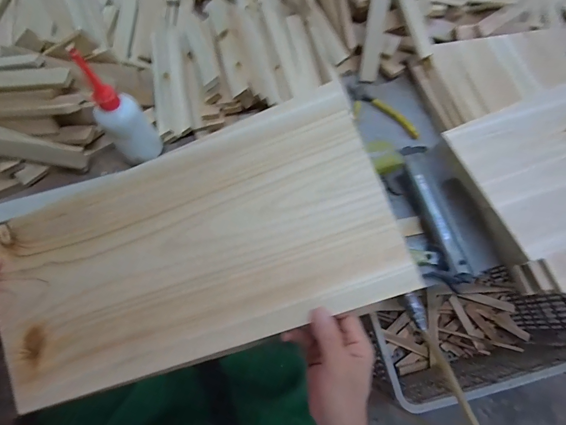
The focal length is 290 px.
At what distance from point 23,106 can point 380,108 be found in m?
0.540

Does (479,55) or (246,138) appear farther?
(479,55)

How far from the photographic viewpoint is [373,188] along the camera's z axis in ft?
1.004

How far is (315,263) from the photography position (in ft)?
0.975

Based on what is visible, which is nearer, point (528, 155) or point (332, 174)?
point (332, 174)

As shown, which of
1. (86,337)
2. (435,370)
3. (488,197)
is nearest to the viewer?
(86,337)

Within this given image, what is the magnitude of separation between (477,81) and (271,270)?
471mm

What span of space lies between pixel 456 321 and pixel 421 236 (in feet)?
2.466

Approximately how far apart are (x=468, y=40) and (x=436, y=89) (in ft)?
0.330

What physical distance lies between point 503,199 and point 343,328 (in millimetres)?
270

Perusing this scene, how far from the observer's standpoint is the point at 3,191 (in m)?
0.424

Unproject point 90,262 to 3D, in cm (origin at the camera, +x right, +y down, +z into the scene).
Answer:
(-20.8, 5.5, 30.7)

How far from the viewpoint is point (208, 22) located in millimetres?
513

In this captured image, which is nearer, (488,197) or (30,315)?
(30,315)

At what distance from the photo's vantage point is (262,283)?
0.296 metres

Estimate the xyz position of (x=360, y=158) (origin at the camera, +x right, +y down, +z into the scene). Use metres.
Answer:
(0.083, -0.056, 0.312)

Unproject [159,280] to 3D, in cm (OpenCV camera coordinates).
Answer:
(-13.0, 7.2, 29.8)

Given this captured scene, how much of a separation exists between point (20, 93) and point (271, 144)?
0.371 m

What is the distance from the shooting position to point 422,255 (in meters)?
0.385

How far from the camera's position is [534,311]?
3.039 feet

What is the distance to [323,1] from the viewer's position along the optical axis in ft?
1.686

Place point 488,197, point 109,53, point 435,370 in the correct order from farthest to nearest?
point 435,370 → point 109,53 → point 488,197

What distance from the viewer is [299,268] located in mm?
297
